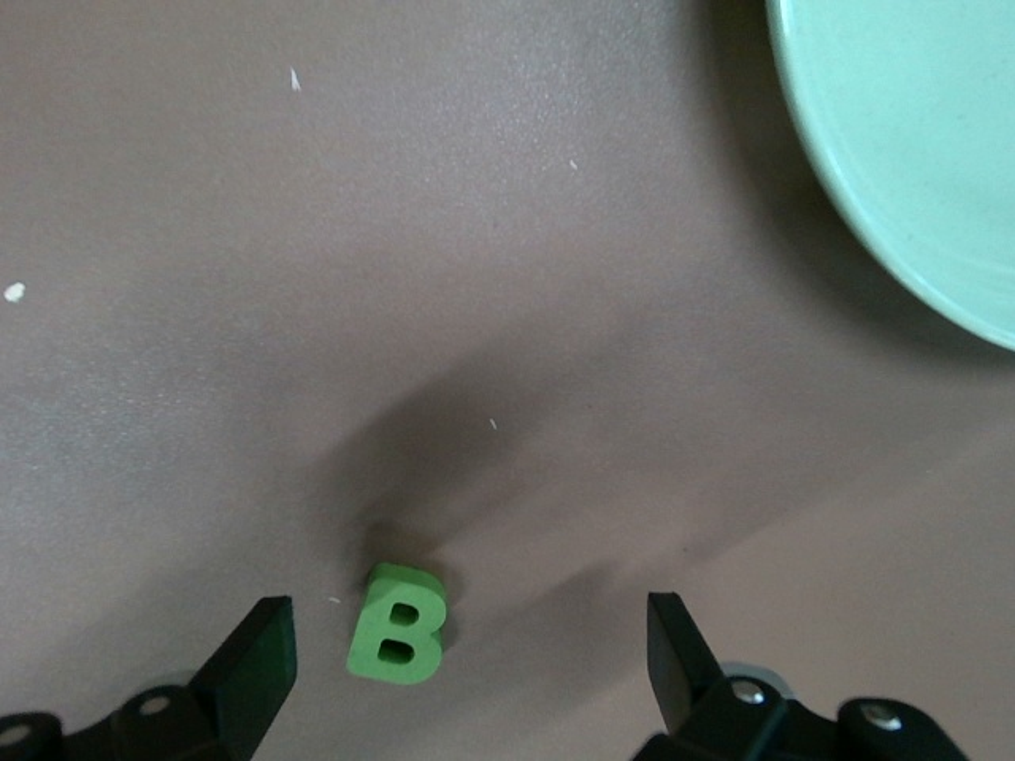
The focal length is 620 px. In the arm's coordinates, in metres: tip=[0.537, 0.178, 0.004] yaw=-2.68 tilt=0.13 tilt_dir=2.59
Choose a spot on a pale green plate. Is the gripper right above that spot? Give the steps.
Pale green plate: at (900, 86)
Going straight down, the gripper lands at: (470, 590)
Offset right in the picture ≈ 0.106 m
Offset up in the picture ≈ 0.130 m
Picture right, in the arm's axes = (cos(yaw), sin(yaw)) = (cos(-2.68), sin(-2.68)) = (-0.895, -0.445)
Picture up, in the arm's axes = (-sin(yaw), cos(yaw)) = (0.445, -0.895)
Move = offset right × picture right + offset up × picture up = 0.106 × (-0.895, -0.445) + 0.130 × (0.445, -0.895) = (-0.037, -0.164) m
Goal = tip + move = (0.537, 0.178) + (-0.037, -0.164) = (0.500, 0.014) m
Distance to move = √((-0.037)² + (-0.164)²) = 0.168 m
Lined up (within 0.02 m)? 0.168 ≥ 0.02, so no
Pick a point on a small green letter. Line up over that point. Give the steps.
Small green letter: at (397, 649)
Going straight down, the gripper lands at: (470, 590)
Offset right in the picture ≈ -0.020 m
Offset up in the picture ≈ -0.016 m
Picture right, in the arm's axes = (cos(yaw), sin(yaw)) = (cos(-2.68), sin(-2.68)) = (-0.895, -0.445)
Picture up, in the arm's axes = (-sin(yaw), cos(yaw)) = (0.445, -0.895)
Move = offset right × picture right + offset up × picture up = -0.020 × (-0.895, -0.445) + (-0.016) × (0.445, -0.895) = (0.011, 0.023) m
Goal = tip + move = (0.537, 0.178) + (0.011, 0.023) = (0.548, 0.201) m
Distance to move = √(0.011² + 0.023²) = 0.025 m
Lined up to begin with (within 0.02 m)? 0.025 ≥ 0.02, so no
